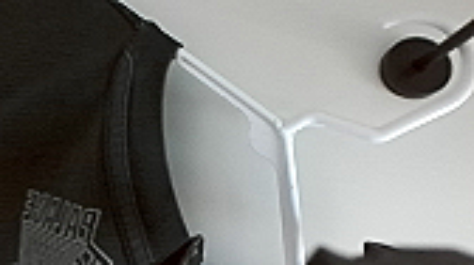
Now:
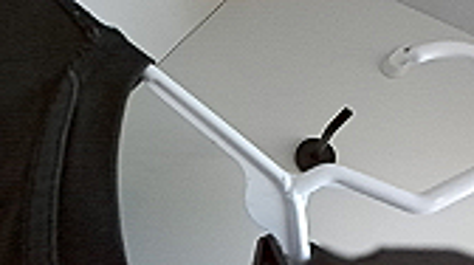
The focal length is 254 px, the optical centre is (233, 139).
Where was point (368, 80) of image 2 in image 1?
out of view
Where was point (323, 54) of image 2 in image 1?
out of view
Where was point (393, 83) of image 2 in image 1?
out of view
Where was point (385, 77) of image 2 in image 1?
out of view
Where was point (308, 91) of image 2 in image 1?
out of view
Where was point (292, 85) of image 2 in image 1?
out of view
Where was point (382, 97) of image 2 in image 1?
out of view
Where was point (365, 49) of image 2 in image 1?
out of view
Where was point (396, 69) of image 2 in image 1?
out of view
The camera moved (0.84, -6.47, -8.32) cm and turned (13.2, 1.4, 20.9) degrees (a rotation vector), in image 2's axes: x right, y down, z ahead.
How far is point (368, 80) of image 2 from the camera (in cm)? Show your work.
In image 1: out of view, so can't triangulate
Depth: about 28.3 cm
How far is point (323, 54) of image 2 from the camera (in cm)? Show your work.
In image 1: out of view, so can't triangulate
Depth: about 30.0 cm
